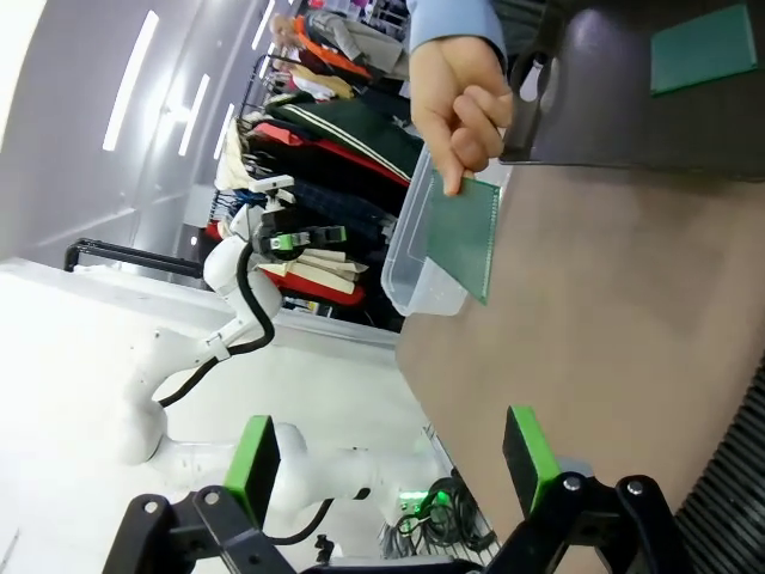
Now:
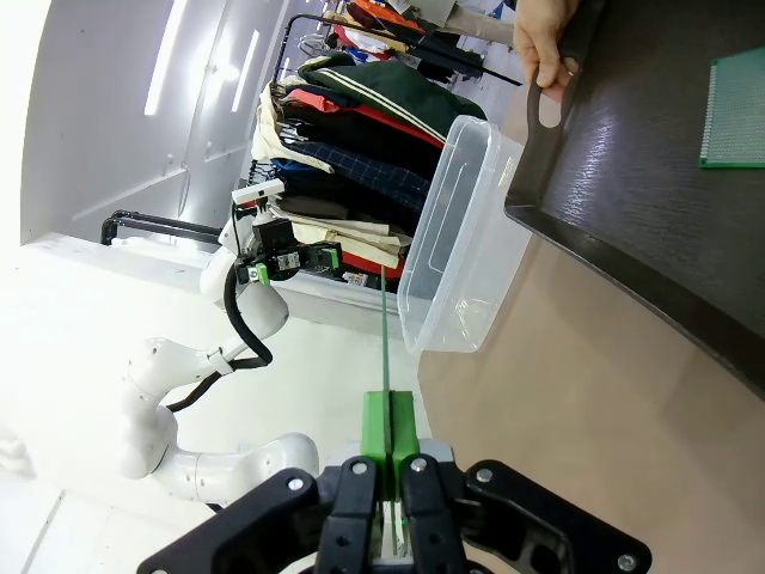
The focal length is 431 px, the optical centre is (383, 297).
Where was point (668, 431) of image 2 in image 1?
[625, 302]
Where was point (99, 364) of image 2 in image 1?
[61, 391]
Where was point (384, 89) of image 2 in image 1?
[344, 124]
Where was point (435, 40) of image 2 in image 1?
[380, 86]
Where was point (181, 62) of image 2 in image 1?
[139, 100]
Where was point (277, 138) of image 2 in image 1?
[243, 169]
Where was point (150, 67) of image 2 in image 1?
[112, 102]
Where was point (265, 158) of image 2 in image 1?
[229, 188]
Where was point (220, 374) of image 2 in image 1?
[217, 360]
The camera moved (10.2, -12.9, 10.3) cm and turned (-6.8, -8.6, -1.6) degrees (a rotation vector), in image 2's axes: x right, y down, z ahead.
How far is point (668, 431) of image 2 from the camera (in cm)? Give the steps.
Same point in image 1: (625, 302)
Lens distortion: too large to triangulate
Depth ≈ 25.5 cm
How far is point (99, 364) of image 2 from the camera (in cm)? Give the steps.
Same point in image 1: (61, 391)
Lens distortion: too large to triangulate
Depth ≈ 185.2 cm
